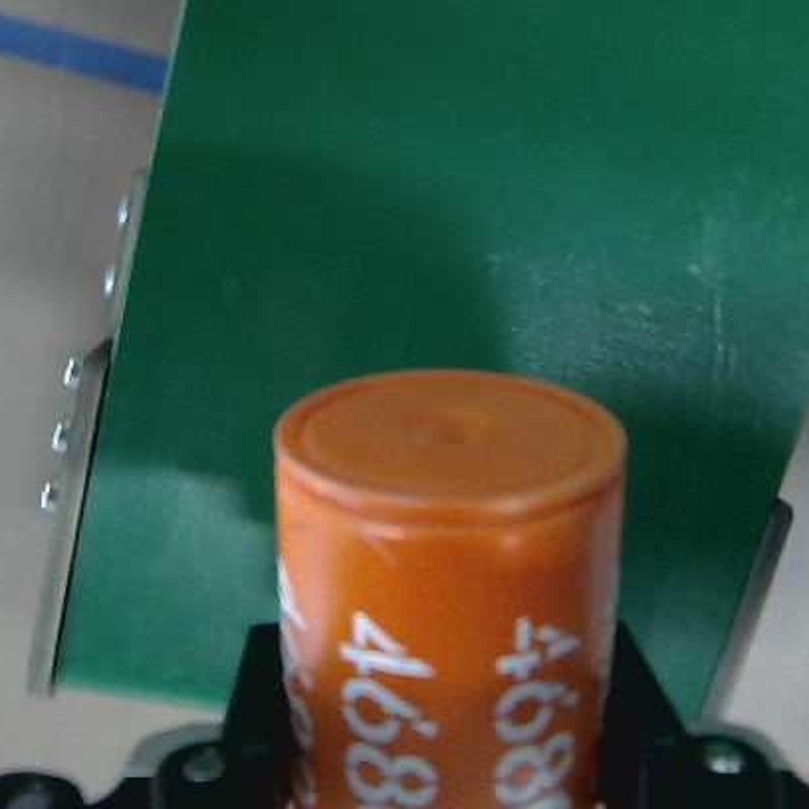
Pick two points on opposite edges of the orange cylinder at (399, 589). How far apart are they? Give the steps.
Actual size ≈ 4.7 cm
Opposite edges: (280, 589), (615, 589)
Size in the image = 615 - 280 = 335 px
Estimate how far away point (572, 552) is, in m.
0.120
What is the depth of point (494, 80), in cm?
18.2
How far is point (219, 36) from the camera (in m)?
0.176
